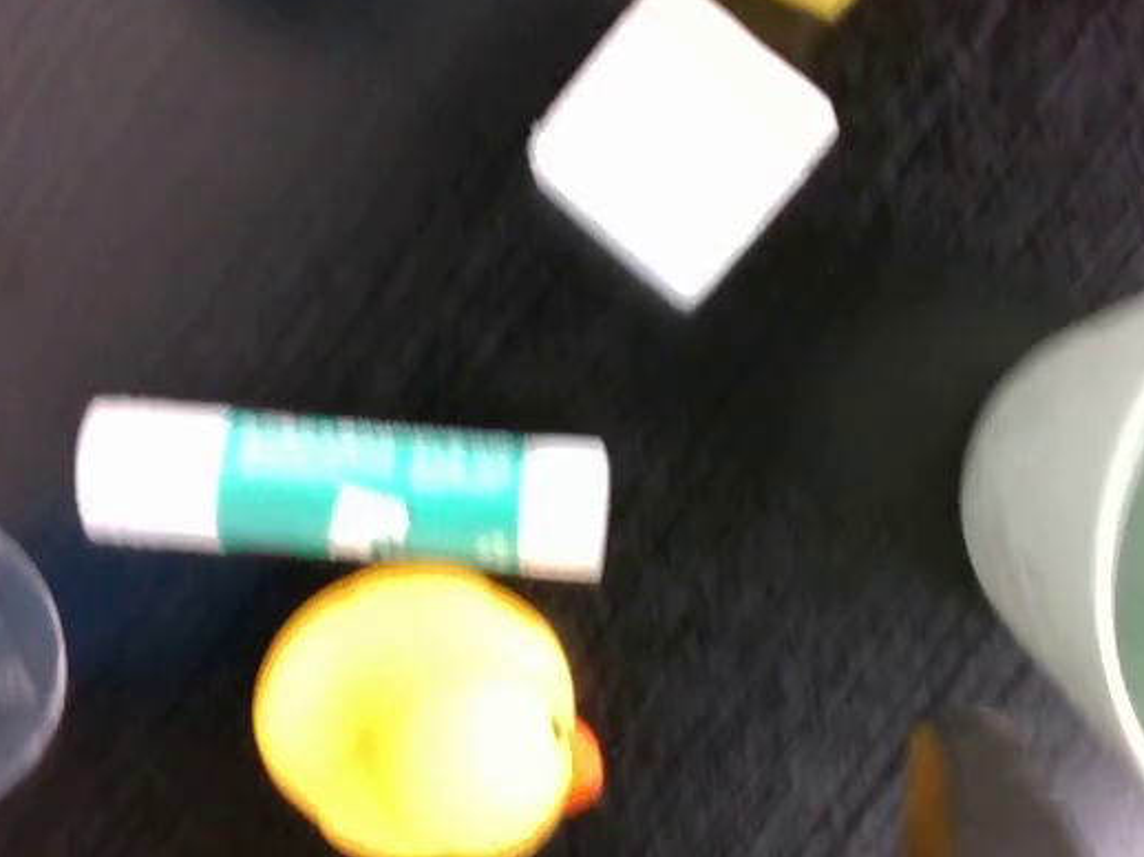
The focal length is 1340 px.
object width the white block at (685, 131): 37 mm.
